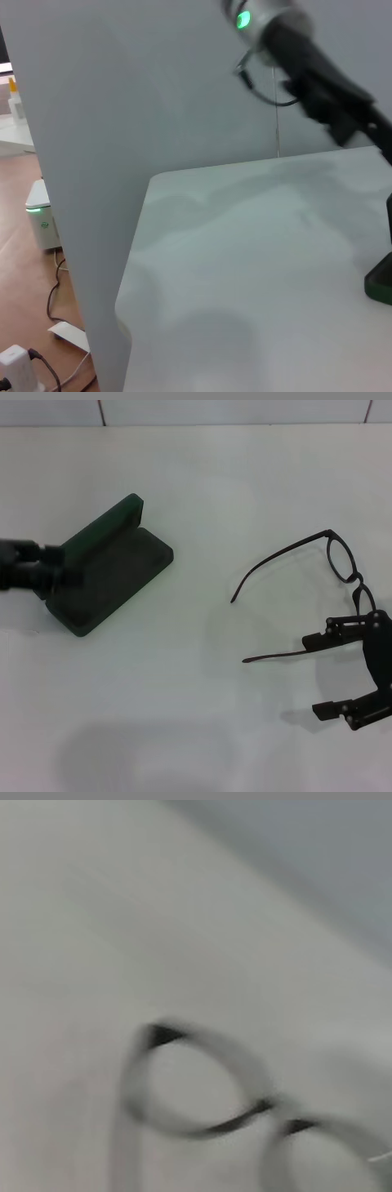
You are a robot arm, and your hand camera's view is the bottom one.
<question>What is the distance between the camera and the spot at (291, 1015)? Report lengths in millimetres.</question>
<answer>around 763 millimetres</answer>
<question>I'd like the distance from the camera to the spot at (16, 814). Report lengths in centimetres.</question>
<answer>around 77.7 centimetres</answer>
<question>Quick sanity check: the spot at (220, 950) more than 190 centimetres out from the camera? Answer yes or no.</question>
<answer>no</answer>
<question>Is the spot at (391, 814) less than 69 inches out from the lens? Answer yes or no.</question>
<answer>yes</answer>
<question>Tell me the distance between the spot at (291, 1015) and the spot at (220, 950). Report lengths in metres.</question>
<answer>around 0.073 metres</answer>
